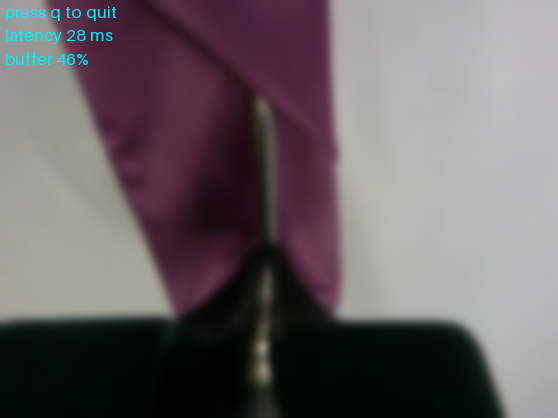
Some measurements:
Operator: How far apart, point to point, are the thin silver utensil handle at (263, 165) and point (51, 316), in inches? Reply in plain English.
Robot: I get 5.8 in.
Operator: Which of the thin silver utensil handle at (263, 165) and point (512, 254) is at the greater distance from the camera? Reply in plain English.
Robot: My answer is point (512, 254).
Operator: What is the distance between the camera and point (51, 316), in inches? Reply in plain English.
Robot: Maybe 7.2 in.
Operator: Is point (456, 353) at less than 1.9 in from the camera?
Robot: Yes.
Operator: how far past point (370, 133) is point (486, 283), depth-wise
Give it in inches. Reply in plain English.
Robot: It's 2.7 in deeper.
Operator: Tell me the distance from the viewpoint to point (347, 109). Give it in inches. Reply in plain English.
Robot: It's about 5.7 in away.
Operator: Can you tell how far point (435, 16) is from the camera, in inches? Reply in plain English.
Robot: It's 5.1 in away.
